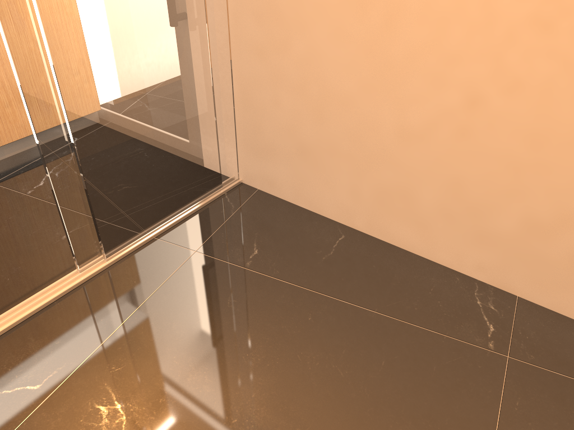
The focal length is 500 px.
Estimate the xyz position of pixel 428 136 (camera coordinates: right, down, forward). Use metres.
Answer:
(0.55, -0.30, 1.92)

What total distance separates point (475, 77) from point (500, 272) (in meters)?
0.79

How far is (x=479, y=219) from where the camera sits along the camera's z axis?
1.95 meters

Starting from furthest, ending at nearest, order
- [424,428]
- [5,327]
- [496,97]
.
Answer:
1. [5,327]
2. [496,97]
3. [424,428]

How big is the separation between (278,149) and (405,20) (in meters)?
0.90

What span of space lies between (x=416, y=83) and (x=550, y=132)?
0.49 m

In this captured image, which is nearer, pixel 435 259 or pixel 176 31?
pixel 176 31

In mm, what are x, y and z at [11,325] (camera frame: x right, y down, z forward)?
(-1032, 412, 1862)

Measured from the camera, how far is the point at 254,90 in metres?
2.36

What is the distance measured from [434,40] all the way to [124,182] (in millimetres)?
1329

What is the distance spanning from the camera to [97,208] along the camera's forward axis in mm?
2010

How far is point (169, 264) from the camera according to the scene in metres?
2.17

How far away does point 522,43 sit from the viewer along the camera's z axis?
1.57 meters

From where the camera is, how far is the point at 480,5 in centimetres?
159

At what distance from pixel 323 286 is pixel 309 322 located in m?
0.21

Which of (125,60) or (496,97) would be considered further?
(125,60)

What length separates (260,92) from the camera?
7.67ft

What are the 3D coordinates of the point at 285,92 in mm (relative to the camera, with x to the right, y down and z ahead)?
(-9, -556, 2248)

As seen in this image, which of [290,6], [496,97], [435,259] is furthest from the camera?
[435,259]

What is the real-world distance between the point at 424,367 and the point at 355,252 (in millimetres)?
652

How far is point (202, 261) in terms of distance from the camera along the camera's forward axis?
86.0 inches

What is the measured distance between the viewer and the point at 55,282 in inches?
80.5
